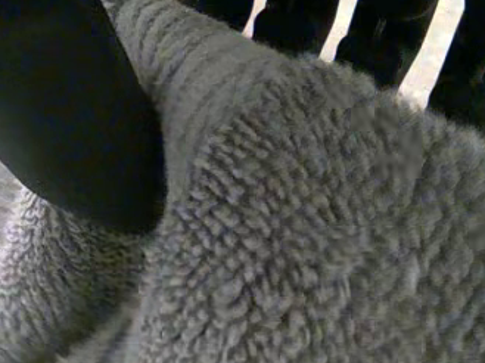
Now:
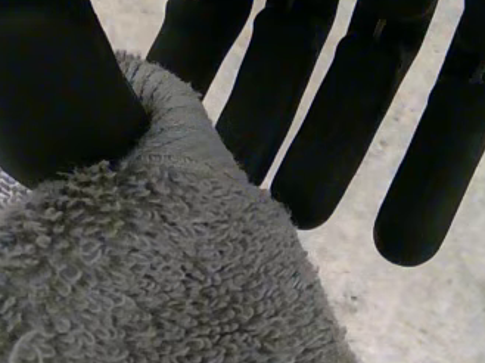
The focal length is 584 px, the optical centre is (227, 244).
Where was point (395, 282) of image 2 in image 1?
out of view
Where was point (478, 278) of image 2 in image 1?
out of view
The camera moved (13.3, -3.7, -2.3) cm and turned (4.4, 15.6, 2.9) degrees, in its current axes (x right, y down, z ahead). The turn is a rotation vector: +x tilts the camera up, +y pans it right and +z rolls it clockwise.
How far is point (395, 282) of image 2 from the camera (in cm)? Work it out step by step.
Match in image 1: out of view, so can't triangulate
Estimated depth ≈ 62.0 cm
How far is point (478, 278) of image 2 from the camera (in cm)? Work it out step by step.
Match in image 1: out of view, so can't triangulate
Estimated depth ≈ 58.2 cm
